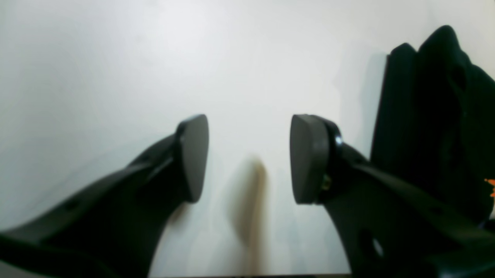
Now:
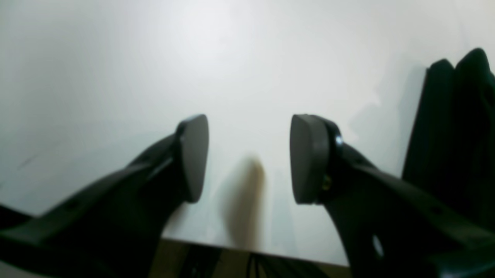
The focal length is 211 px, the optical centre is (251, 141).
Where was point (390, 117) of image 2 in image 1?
[351, 110]
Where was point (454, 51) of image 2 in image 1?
[417, 33]
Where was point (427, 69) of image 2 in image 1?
[387, 56]
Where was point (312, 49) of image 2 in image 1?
[256, 43]
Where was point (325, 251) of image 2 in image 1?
[289, 261]
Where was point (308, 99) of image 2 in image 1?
[256, 99]
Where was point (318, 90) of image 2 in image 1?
[267, 89]
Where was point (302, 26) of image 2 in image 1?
[242, 17]
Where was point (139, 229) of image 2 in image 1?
on the gripper
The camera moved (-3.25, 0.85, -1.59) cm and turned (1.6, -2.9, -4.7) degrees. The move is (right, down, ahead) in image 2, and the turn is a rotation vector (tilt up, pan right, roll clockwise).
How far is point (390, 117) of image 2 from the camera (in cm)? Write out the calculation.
In image 1: (351, 110)
Lens distortion: small
Corrected for the turn = (351, 110) rotated by (-1.6, 2.9, 4.7) degrees = (366, 124)
Shift in x = 366 - 390 = -24 px
Pixels from centre = 366 - 251 = 115 px
Depth = (focal length · move right - pixels from centre · move ahead) / shift = (211 · (-3.25) - 115 · (-1.59)) / (-24) = (-685.75 - (-182.85)) / (-24) = -502.9 / (-24) = 21.0 cm
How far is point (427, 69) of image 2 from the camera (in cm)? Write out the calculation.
In image 1: (387, 56)
Lens distortion: small
Corrected for the turn = (387, 56) rotated by (-1.6, 2.9, 4.7) degrees = (408, 72)
Shift in x = 408 - 427 = -19 px
Pixels from centre = 408 - 251 = 157 px
Depth = (focal length · move right - pixels from centre · move ahead) / shift = (211 · (-3.25) - 157 · (-1.59)) / (-19) = (-685.75 - (-249.63)) / (-19) = -436.12 / (-19) = 23.0 cm
